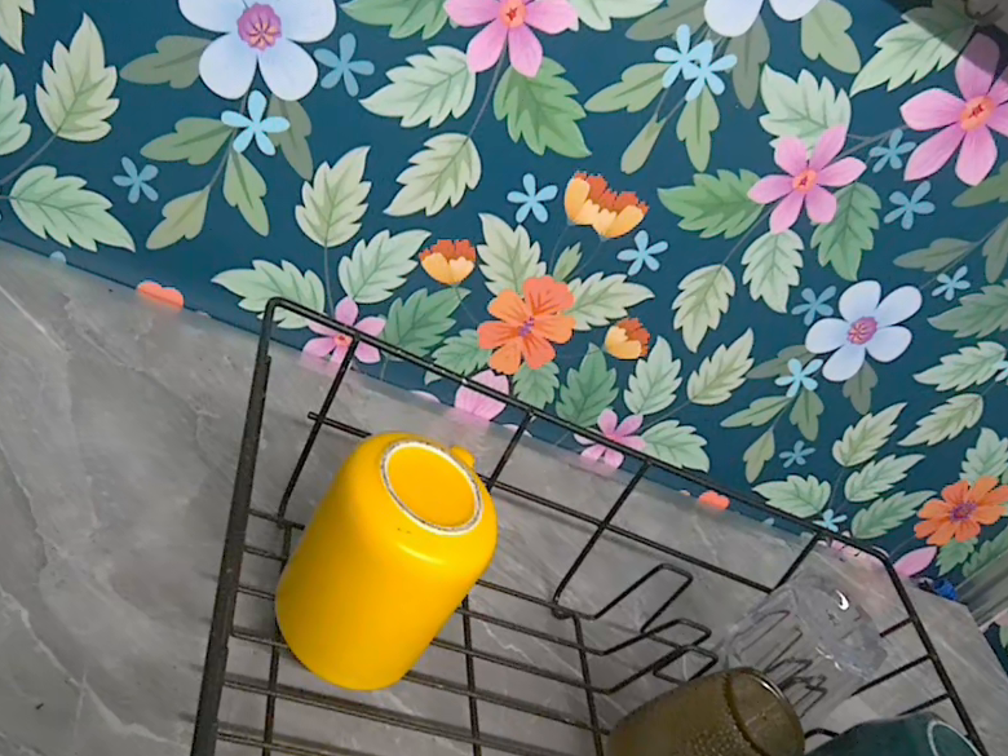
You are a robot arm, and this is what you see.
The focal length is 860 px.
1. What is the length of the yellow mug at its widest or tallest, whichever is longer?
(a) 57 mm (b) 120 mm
(b)
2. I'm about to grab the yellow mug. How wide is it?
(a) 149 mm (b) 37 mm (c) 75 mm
(c)
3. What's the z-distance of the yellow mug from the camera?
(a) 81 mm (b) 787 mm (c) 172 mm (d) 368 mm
(d)
